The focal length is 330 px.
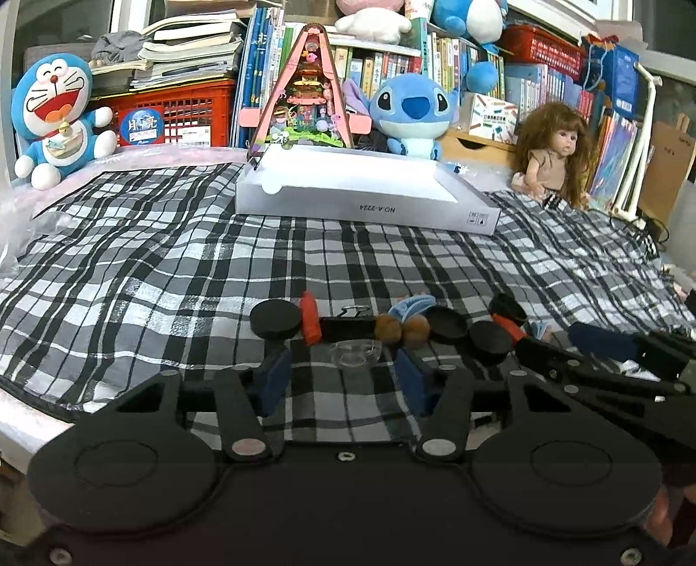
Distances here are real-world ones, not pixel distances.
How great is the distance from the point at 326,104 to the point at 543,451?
550 millimetres

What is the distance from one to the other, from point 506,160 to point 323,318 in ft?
2.130

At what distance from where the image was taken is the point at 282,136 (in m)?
0.497

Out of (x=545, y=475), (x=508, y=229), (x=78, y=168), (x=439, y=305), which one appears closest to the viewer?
(x=545, y=475)

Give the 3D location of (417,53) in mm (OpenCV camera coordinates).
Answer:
(145, -442, 531)

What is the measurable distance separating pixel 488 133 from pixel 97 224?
0.727 m

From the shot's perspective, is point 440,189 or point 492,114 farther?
point 492,114

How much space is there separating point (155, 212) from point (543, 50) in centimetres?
86.1

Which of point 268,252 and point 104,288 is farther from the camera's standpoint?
point 268,252

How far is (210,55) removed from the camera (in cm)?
45.3

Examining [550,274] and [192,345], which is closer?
[192,345]

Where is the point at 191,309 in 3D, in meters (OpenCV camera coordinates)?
(-0.103, 0.024, 0.200)

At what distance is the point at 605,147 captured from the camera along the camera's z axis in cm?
59.3

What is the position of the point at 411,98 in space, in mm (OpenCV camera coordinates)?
(107, -286, 469)

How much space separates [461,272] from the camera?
0.282 m

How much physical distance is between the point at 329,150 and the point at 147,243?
34.6 centimetres

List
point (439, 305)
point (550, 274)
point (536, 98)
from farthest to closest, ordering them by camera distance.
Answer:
point (536, 98)
point (550, 274)
point (439, 305)

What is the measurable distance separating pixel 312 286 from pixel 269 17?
53.2 cm

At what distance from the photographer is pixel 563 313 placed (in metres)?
0.256

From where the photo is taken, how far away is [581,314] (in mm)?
249

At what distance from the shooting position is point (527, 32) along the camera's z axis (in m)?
0.519

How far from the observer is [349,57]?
1.798 feet

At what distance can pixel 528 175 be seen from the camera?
0.562 meters
